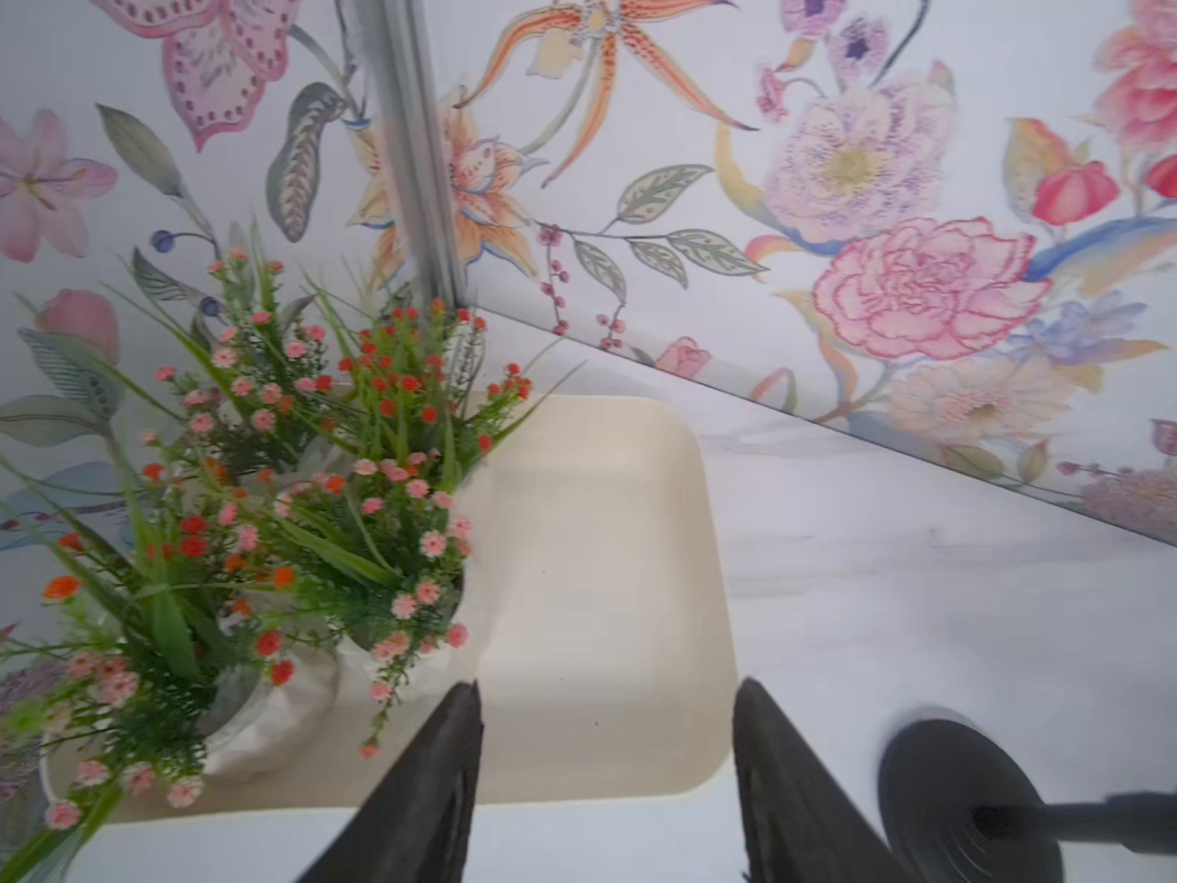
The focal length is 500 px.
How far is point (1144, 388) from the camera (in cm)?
39.5
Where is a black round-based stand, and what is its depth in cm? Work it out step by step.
Pixel: (947, 770)
Edges: (879, 801), (1041, 801)
Size in the image = 1041 - 879 = 162 px
True size ≈ 11.1 cm
Depth = focal length · true size / size in the image = 500 · 11.1 / 162 = 34.3 cm
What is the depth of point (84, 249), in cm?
24.9
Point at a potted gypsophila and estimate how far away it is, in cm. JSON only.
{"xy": [167, 664], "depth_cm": 21.9}
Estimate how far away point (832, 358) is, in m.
0.469
